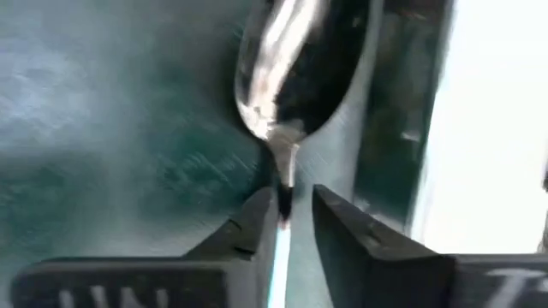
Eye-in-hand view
The z-distance from the camera to the spoon seen at column 287, row 73 is 9 centimetres.
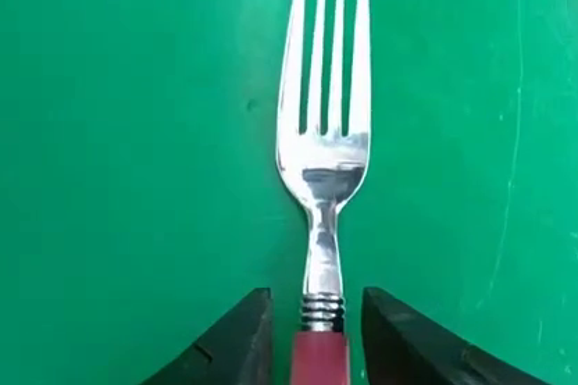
The z-distance from the camera to the fork seen at column 316, row 196 is 12 centimetres.
